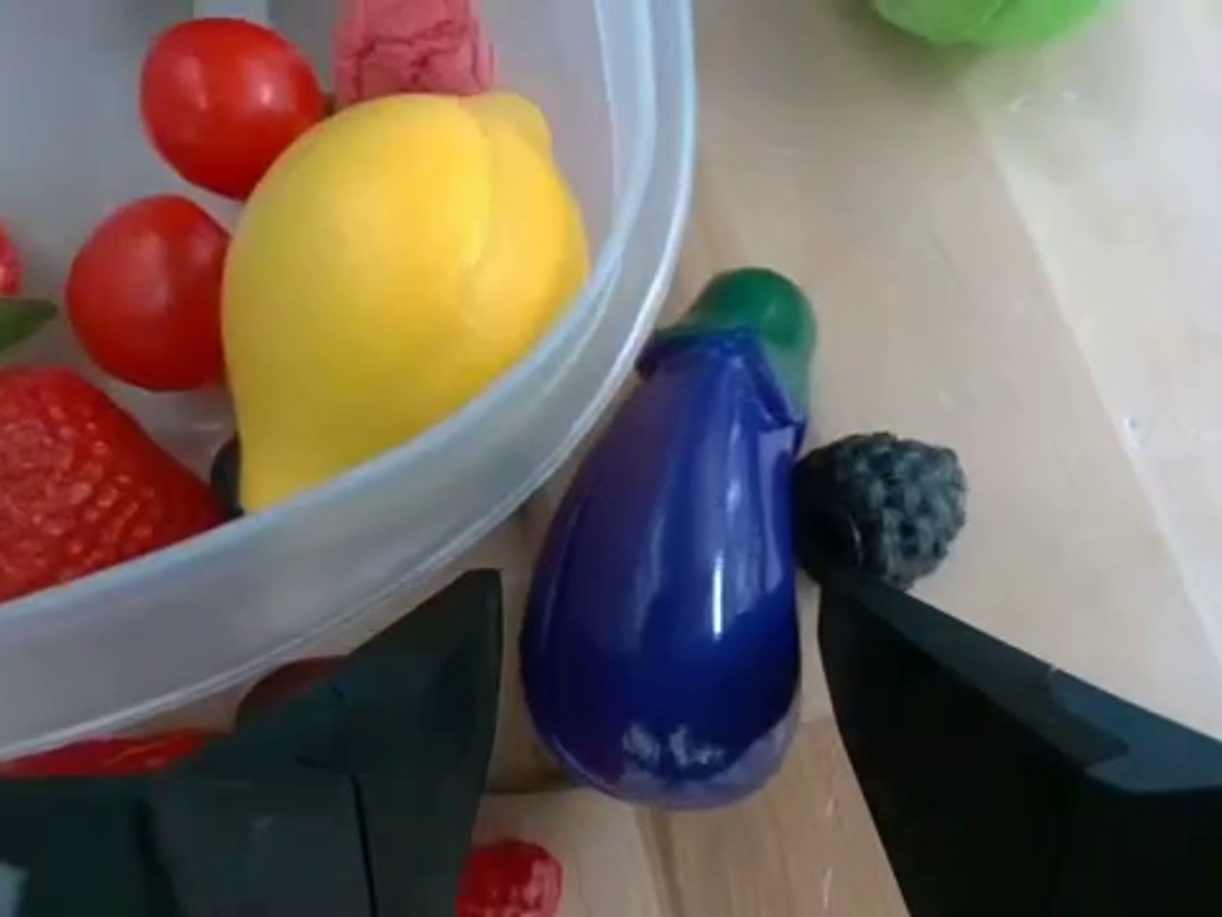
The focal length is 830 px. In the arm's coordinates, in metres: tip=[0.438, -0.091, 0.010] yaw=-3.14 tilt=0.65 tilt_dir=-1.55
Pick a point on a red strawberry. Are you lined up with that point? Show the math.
Red strawberry: pixel (54, 495)
Going straight down, the gripper lands at: (672, 605)
Gap right in the picture ≈ -0.070 m
Gap up in the picture ≈ 0.009 m
Picture right, in the arm's axes = (cos(yaw), sin(yaw)) = (cos(-3.14), sin(-3.14)) = (-1.000, -0.002)
Picture up, in the arm's axes = (-sin(yaw), cos(yaw)) = (0.002, -1.000)
Move = gap right · picture right + gap up · picture up = -0.070 · (-1.000, -0.002) + 0.009 · (0.002, -1.000) = (0.070, -0.009) m
New position = tip + move = (0.438, -0.091) + (0.070, -0.009) = (0.508, -0.100) m
Distance to move = √(0.070² + (-0.009)²) = 0.071 m
Lined up (within 0.02 m)? 0.071 ≥ 0.02, so no
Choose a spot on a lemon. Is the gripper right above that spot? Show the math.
Lemon: pixel (406, 271)
Going straight down, the gripper lands at: (672, 605)
Gap right in the picture ≈ -0.030 m
Gap up in the picture ≈ 0.030 m
Picture right, in the arm's axes = (cos(yaw), sin(yaw)) = (cos(-3.14), sin(-3.14)) = (-1.000, -0.002)
Picture up, in the arm's axes = (-sin(yaw), cos(yaw)) = (0.002, -1.000)
Move = gap right · picture right + gap up · picture up = -0.030 · (-1.000, -0.002) + 0.030 · (0.002, -1.000) = (0.030, -0.030) m
New position = tip + move = (0.438, -0.091) + (0.030, -0.030) = (0.468, -0.121) m
Distance to move = √(0.030² + (-0.030)²) = 0.042 m
Lined up (within 0.02 m)? 0.042 ≥ 0.02, so no
